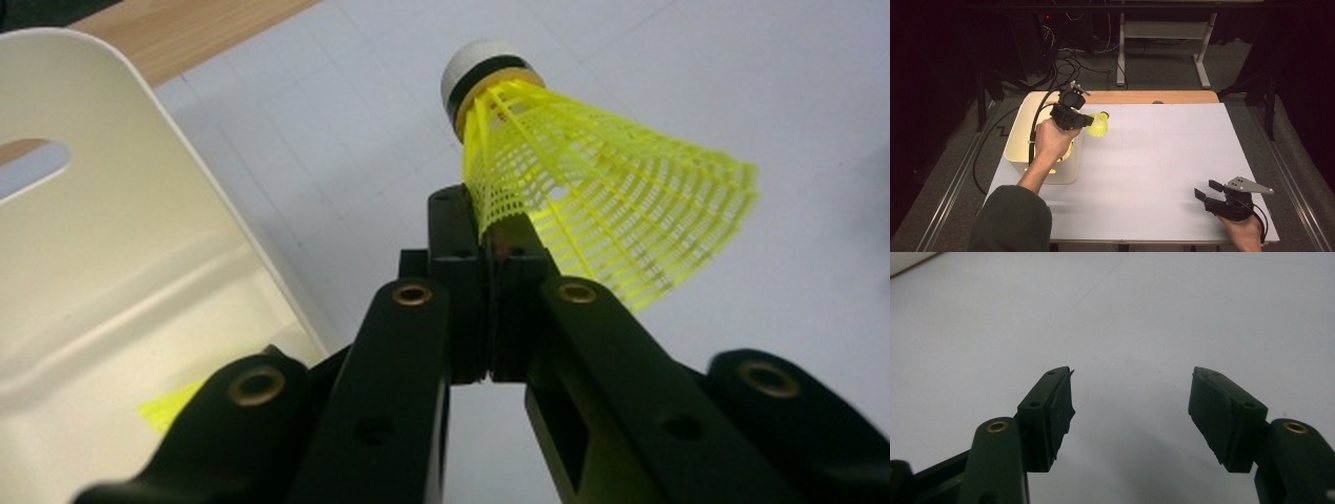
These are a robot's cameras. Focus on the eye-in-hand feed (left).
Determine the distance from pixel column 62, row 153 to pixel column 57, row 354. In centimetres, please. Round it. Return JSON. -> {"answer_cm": 13}
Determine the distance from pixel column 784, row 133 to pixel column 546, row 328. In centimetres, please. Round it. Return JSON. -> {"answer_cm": 36}
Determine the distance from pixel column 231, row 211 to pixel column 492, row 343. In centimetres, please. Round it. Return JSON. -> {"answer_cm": 9}
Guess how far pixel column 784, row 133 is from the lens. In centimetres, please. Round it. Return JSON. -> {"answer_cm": 33}
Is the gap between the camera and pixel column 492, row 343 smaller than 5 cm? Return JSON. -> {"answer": false}
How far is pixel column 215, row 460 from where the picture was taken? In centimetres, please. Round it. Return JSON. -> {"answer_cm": 5}
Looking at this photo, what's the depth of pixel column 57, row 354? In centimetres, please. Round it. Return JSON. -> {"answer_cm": 25}
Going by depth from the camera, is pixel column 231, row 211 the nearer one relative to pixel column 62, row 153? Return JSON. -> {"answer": true}
